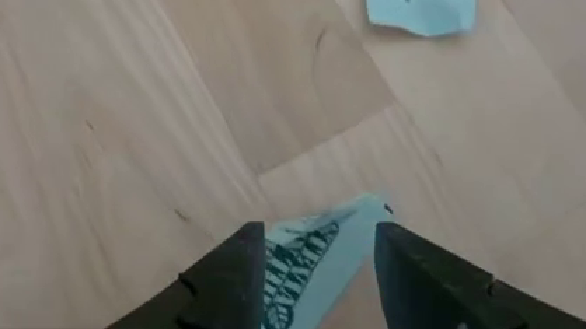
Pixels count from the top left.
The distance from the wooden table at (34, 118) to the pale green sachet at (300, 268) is 8.8cm.
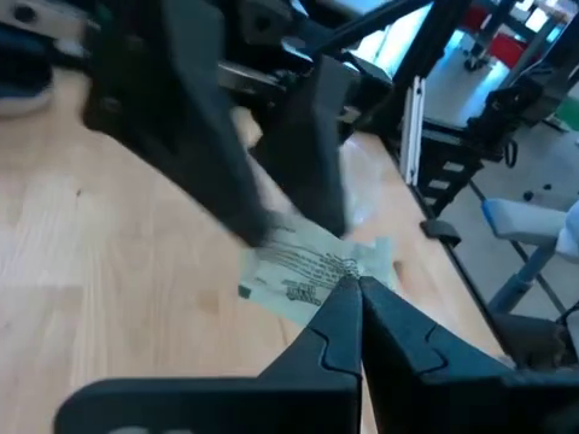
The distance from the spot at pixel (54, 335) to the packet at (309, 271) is 20.6cm.
